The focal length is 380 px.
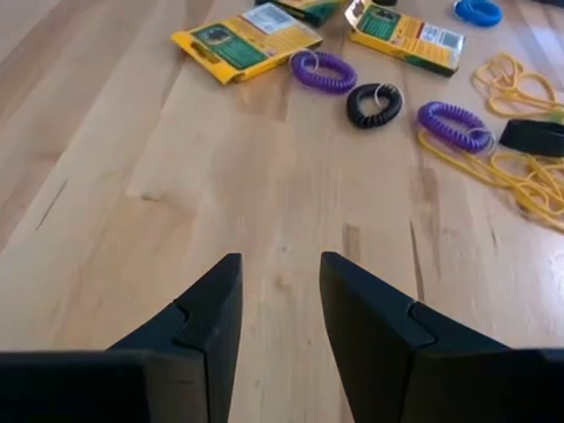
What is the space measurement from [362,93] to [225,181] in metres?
0.144

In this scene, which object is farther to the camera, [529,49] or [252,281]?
[529,49]

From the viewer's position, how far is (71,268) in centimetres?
18.7

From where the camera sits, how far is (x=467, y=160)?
29.6 cm

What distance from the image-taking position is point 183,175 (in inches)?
9.29

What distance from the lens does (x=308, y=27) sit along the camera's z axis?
34.8 centimetres

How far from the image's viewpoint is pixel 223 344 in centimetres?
7.0

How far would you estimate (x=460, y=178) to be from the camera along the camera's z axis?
0.285 meters

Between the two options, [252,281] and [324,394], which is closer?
[324,394]

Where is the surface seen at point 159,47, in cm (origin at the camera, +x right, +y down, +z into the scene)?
(-10.1, -13.5, 30.7)

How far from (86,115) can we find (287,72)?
6.38 inches

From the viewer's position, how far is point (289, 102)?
0.974ft

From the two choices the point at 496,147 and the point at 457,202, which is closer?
the point at 457,202

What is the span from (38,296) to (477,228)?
26.0 cm

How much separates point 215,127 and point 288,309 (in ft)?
0.449

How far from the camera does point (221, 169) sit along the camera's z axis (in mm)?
245

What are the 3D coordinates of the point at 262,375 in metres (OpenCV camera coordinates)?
(-0.009, 0.076, 0.179)

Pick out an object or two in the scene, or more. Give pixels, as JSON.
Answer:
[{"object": "black ring", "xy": [373, 107]}]
